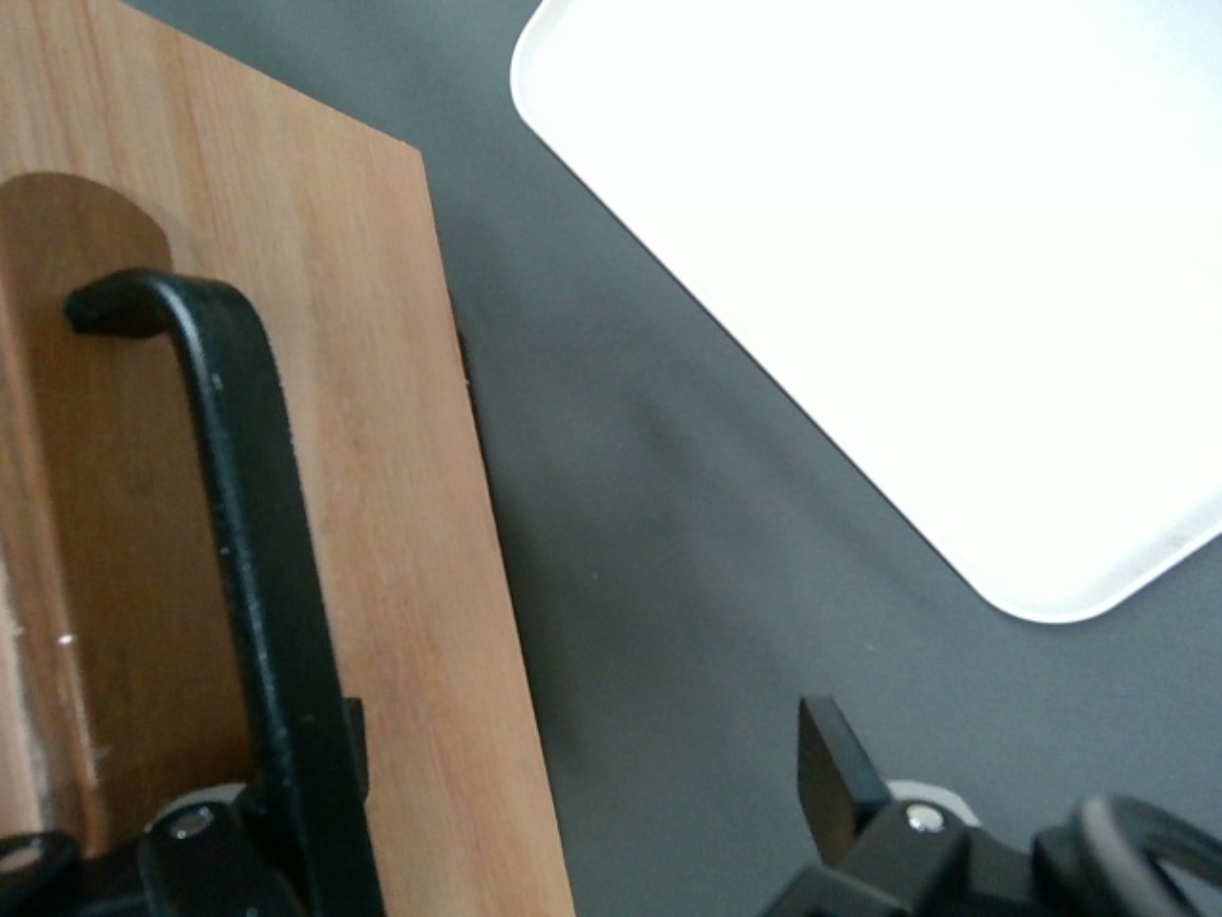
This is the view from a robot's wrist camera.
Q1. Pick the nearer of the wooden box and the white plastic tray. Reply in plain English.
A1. From the camera's viewpoint, the closer of the wooden box and the white plastic tray is the wooden box.

